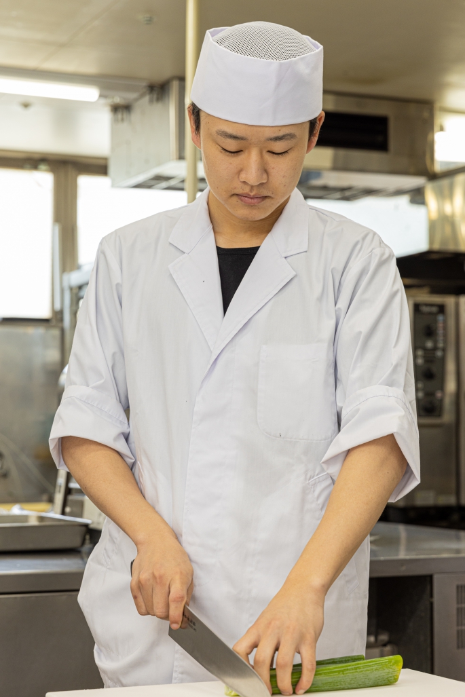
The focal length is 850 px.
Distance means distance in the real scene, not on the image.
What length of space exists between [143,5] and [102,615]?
237 centimetres

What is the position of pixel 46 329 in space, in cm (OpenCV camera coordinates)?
(-104, -11, 477)

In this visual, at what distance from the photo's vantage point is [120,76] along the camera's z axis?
3.74 m

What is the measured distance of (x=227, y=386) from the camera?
1.15 meters

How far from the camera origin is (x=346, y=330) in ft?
3.71

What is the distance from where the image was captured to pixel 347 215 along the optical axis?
4598mm

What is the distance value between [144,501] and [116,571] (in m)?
0.13

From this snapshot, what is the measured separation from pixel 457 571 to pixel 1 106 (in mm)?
3323

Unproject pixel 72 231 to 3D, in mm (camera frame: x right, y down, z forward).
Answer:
(-983, -723, 5262)

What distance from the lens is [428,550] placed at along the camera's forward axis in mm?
1923

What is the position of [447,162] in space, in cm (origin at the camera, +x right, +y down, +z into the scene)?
(102, -88, 403)

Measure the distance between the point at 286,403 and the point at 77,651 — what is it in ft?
2.63

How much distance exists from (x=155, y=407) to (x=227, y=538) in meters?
0.21

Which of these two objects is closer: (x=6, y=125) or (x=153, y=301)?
(x=153, y=301)

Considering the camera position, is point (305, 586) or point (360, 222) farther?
point (360, 222)

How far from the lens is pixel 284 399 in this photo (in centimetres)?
114

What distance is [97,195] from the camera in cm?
549

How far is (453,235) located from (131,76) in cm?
172

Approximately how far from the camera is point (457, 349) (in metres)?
4.16

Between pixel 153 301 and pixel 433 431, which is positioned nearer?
pixel 153 301

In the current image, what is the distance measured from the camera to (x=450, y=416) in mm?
4109

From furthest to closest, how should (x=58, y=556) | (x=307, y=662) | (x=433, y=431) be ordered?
1. (x=433, y=431)
2. (x=58, y=556)
3. (x=307, y=662)

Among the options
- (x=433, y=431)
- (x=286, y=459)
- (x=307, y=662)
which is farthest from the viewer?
(x=433, y=431)
